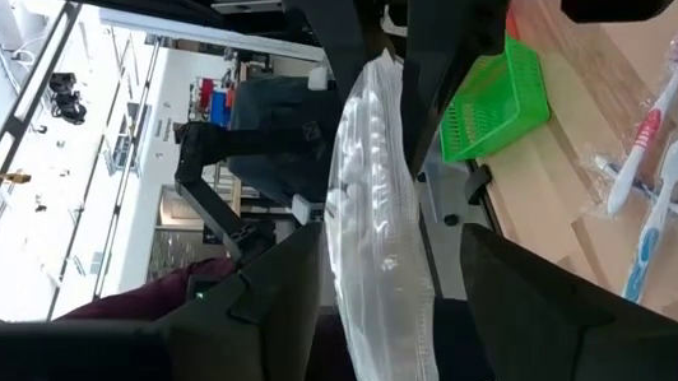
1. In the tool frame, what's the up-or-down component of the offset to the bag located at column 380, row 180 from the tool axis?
Up: 1.2 centimeters.
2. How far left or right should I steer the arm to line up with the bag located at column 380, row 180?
Left: 0.3 centimeters.
